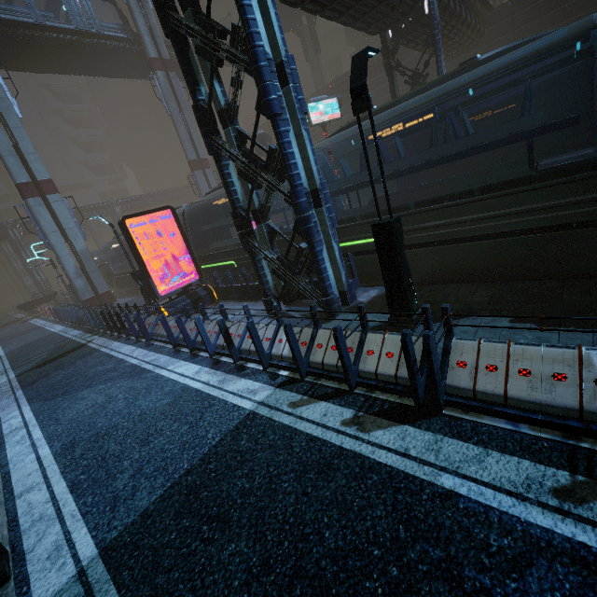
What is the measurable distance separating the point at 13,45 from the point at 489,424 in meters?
36.6

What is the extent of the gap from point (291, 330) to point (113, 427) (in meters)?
4.73

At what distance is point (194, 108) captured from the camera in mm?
8352

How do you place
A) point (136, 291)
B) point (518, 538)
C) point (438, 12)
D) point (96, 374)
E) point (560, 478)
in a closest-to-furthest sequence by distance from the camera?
point (518, 538), point (560, 478), point (96, 374), point (438, 12), point (136, 291)

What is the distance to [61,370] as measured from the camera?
39.4 ft

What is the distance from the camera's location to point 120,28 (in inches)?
1053

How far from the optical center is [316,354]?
623 cm

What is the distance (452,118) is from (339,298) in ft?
17.6

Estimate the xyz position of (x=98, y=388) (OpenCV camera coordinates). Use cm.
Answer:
(-613, 276, 914)

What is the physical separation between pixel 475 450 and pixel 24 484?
800cm

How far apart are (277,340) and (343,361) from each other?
238 cm

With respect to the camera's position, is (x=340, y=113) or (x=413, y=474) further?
(x=340, y=113)

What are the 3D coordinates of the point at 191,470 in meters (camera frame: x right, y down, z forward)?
(-1.72, 2.77, 4.81)

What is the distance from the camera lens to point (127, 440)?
612 centimetres

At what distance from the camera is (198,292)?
1407 centimetres

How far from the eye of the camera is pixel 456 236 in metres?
8.00

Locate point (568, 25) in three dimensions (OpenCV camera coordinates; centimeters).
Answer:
(1859, -1878, 2055)

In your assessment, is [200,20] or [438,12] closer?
[200,20]

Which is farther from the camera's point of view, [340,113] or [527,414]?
[340,113]

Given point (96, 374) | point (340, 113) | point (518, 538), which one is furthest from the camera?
point (340, 113)

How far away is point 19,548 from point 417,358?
6.72m

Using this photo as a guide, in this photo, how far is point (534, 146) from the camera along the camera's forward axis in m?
13.0

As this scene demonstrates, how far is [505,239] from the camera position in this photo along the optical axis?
7.37 metres
